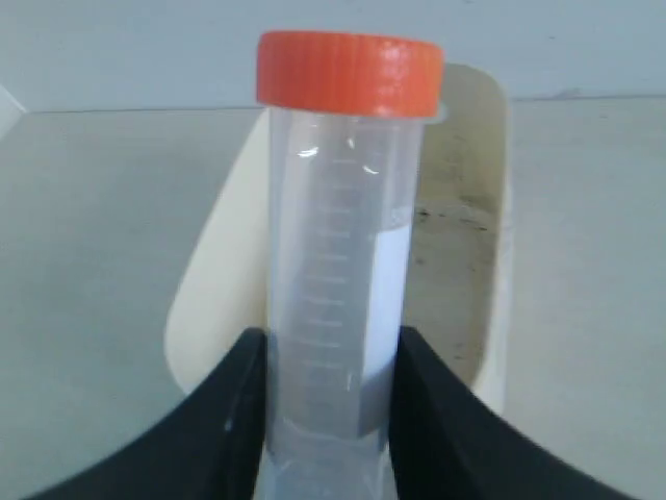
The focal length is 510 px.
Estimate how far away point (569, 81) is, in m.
0.461
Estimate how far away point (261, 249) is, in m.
0.374
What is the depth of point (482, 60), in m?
0.472
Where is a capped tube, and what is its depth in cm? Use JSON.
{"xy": [349, 240], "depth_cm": 9.2}
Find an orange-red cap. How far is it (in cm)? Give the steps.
Pixel: (351, 71)
Edges: (346, 115), (352, 33)
Apparent size = √((352 - 346)² + (115 - 33)²) = 82 px
Actual size ≈ 1.3 cm
Distance from the camera = focal length · actual size / apparent size = 510 · 1.3 / 82 = 8.1 cm
